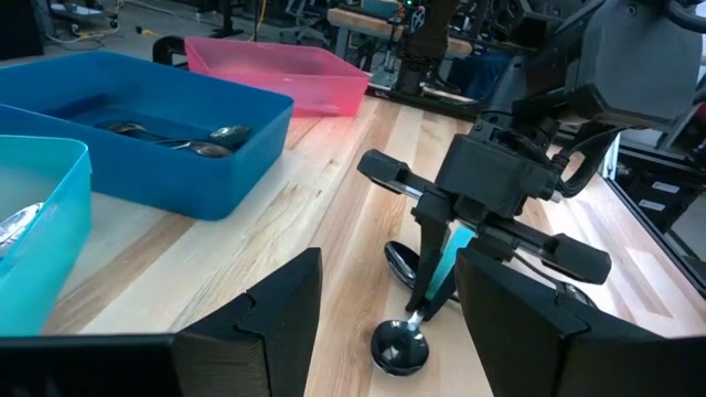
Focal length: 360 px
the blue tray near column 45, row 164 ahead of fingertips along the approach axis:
14.8 cm
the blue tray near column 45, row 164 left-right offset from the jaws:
left by 23.2 cm
